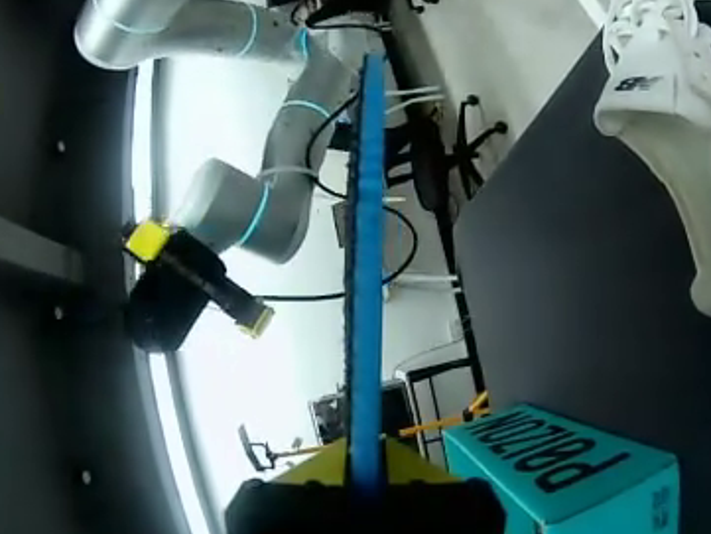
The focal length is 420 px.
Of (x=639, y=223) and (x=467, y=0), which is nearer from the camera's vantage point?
(x=639, y=223)

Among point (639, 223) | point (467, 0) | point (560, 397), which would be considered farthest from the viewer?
point (467, 0)

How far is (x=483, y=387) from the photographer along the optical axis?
314.9 cm

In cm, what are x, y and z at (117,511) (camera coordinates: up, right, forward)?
(-200.9, -202.2, 261.4)

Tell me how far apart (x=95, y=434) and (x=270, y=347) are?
173.3 cm

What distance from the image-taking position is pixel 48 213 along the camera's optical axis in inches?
115.87

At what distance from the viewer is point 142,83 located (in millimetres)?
3170

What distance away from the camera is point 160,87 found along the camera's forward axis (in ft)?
11.208

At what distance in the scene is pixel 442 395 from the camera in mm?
3150

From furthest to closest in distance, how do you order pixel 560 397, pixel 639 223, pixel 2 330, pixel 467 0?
pixel 2 330, pixel 467 0, pixel 560 397, pixel 639 223

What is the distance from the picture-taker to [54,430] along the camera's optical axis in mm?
2418

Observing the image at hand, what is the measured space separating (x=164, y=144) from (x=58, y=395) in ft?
7.621

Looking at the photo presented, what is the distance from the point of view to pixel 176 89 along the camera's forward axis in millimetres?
3417

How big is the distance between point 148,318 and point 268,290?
2933 mm

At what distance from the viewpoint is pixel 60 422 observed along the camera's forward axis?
8.254 feet

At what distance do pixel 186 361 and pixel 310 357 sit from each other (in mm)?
1015

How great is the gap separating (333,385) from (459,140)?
1.993 m

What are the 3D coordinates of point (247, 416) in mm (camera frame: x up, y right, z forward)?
(-1164, -854, 3032)

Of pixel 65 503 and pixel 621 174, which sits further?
pixel 65 503

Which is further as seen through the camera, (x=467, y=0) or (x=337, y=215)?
(x=337, y=215)

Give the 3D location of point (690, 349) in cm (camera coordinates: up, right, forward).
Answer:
(-6.5, 28.7, 26.5)

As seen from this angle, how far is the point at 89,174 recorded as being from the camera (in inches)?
124.12

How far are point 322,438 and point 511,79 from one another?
2526 millimetres
